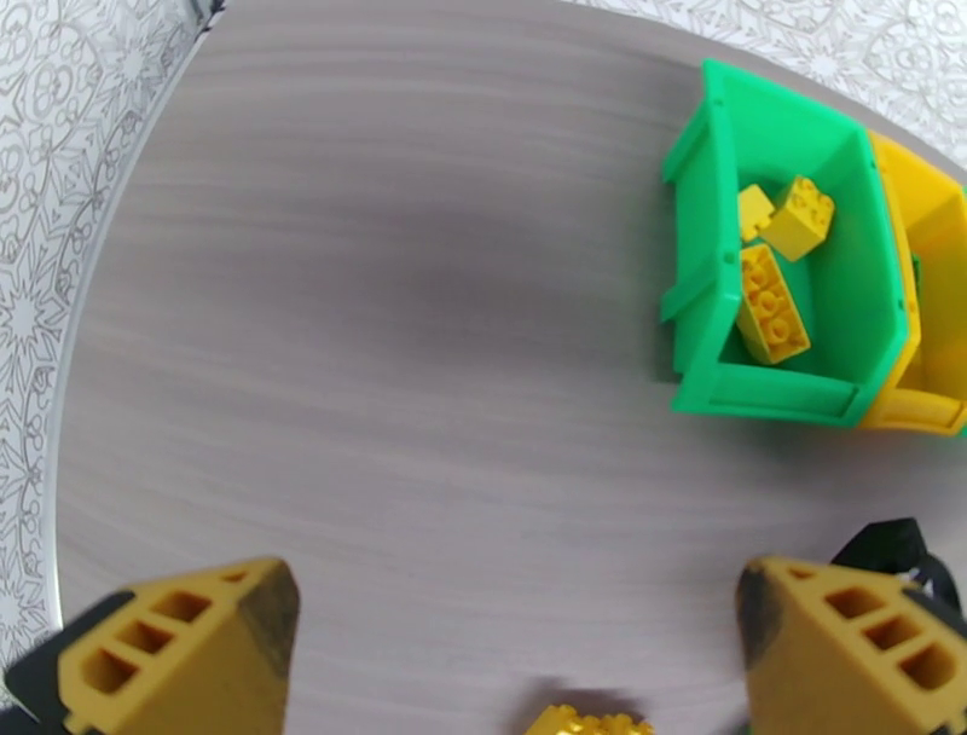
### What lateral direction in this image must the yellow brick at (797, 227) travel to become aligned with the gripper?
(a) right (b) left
(b)

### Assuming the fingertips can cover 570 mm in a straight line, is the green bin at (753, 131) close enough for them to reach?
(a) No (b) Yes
(b)

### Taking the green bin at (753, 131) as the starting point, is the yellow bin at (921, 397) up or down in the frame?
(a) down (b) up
(a)

